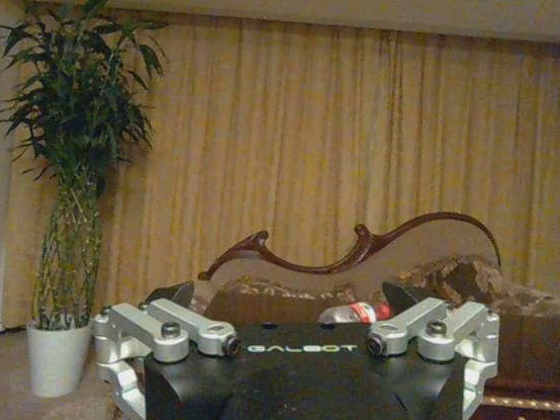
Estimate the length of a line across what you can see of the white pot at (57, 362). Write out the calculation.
Actual size ≈ 33.8 cm
Edges: (56, 396), (59, 331)
Size in pixels = √((59 - 56)² + (396 - 331)²) = 65 px
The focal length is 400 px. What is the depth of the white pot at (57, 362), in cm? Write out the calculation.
Distance = focal length × actual size / size in pixels = 400 × 33.8 / 65 = 208.0 cm
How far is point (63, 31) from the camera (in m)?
2.12
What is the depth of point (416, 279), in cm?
198.9
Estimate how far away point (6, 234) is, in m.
2.72
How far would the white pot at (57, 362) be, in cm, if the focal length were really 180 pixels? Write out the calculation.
Distance = focal length × actual size / size in pixels = 180 × 33.8 / 65 = 93.6 cm
